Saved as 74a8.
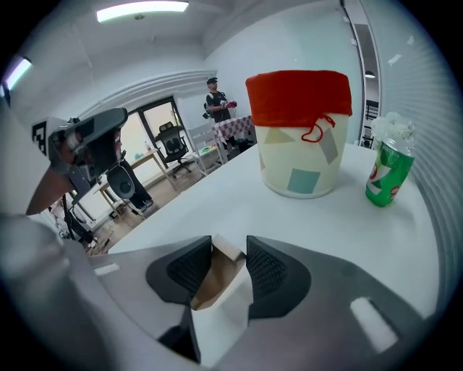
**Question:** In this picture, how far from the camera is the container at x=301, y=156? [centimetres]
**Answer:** 13.9 cm

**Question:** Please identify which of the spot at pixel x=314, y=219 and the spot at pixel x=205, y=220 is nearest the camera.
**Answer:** the spot at pixel x=314, y=219

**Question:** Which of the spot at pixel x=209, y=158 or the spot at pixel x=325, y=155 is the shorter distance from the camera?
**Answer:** the spot at pixel x=325, y=155

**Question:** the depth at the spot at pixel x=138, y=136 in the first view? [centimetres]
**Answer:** 206.6 cm

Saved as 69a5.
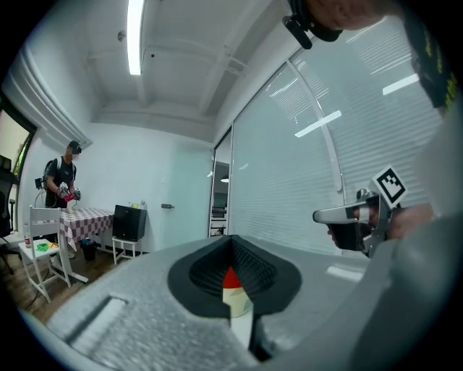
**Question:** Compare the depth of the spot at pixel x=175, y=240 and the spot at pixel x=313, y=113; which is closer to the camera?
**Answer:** the spot at pixel x=313, y=113

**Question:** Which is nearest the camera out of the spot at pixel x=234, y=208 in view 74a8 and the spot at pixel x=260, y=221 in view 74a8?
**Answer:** the spot at pixel x=260, y=221 in view 74a8

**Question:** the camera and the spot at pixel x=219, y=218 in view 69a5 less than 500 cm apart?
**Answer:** yep

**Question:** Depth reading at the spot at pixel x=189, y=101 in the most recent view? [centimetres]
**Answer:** 234.6 cm

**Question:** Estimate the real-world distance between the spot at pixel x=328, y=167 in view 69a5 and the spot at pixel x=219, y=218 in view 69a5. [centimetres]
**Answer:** 206.1 cm

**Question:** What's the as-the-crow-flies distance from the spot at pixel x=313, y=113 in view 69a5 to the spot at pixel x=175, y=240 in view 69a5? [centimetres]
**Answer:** 247.3 cm

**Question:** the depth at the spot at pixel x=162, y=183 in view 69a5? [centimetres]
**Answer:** 184.7 cm

